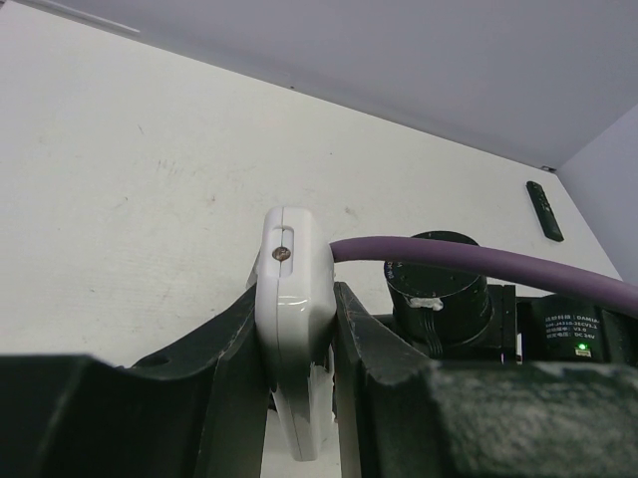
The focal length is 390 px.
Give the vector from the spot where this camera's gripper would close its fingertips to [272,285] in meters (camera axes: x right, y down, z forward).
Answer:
(-0.007, -0.006, -0.046)

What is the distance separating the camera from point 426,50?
27.00 inches

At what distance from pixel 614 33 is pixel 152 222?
0.83 metres

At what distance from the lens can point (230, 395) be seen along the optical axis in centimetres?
7.6

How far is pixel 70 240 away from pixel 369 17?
550mm

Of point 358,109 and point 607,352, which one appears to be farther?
point 358,109

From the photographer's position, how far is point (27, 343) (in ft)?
1.03

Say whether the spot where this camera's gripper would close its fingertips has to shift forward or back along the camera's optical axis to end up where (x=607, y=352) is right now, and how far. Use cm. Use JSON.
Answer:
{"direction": "forward", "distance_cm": 6.3}

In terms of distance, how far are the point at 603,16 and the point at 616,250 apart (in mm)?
457

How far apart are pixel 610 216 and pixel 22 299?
1.03m

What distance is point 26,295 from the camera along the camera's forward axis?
33.3cm

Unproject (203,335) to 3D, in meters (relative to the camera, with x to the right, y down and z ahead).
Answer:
(-0.026, 0.021, 0.091)

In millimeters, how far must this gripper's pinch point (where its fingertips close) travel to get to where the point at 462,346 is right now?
124

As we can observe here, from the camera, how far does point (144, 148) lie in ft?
1.56

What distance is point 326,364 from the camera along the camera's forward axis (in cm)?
12.7

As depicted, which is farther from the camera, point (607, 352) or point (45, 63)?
point (45, 63)

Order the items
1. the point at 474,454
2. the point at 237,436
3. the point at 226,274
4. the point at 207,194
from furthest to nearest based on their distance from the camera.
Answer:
the point at 207,194
the point at 226,274
the point at 237,436
the point at 474,454

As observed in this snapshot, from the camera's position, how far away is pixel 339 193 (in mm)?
575

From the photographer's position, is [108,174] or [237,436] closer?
[237,436]

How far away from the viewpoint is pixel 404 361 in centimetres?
7.4

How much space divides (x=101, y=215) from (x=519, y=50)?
73.6 centimetres

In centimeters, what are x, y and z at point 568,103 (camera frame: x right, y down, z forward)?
(53.0, -29.5, 81.5)

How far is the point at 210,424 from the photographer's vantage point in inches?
2.46

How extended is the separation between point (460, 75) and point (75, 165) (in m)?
0.66

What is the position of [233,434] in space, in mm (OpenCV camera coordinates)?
(-17, 39, 78)

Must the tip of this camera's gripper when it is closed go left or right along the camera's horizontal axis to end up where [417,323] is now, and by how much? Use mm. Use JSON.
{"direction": "right", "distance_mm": 60}

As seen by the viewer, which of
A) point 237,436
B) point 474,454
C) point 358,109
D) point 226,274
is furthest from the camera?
point 358,109
